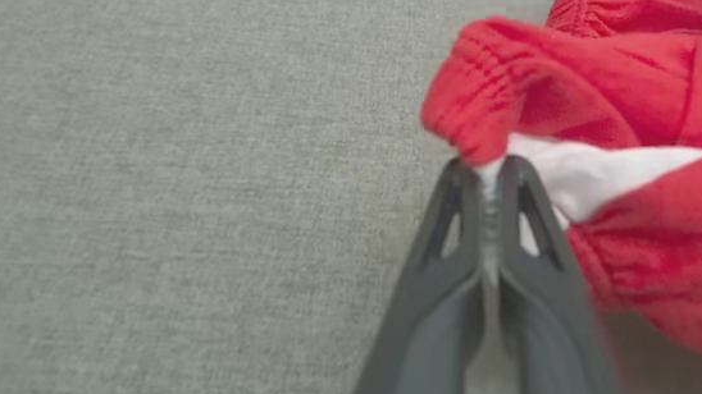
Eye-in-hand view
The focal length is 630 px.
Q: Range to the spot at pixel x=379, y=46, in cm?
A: 22.1 cm
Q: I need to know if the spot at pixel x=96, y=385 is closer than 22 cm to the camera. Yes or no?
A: yes
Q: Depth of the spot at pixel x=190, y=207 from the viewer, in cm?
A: 17.9 cm
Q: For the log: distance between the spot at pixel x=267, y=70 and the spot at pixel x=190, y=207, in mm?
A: 57 mm
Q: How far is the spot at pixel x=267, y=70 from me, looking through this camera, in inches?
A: 8.4 in
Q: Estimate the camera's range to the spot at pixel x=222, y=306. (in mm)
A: 161 mm
